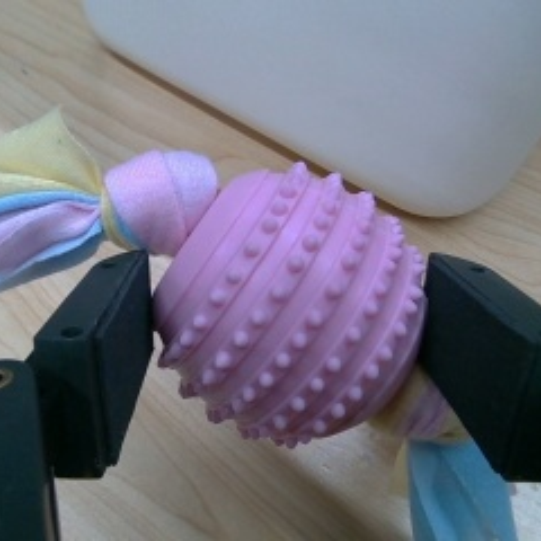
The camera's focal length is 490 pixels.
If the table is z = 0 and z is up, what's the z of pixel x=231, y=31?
59 millimetres
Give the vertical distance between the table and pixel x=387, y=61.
74 millimetres
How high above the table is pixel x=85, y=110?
0 millimetres
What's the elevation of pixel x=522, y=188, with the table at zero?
0 millimetres
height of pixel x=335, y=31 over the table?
77 millimetres
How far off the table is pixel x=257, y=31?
64 millimetres
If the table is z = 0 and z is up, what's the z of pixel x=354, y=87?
59 millimetres
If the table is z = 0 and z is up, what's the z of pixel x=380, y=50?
77 millimetres
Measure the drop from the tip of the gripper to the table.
73 millimetres
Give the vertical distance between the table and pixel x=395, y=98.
62 millimetres
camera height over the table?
171 millimetres
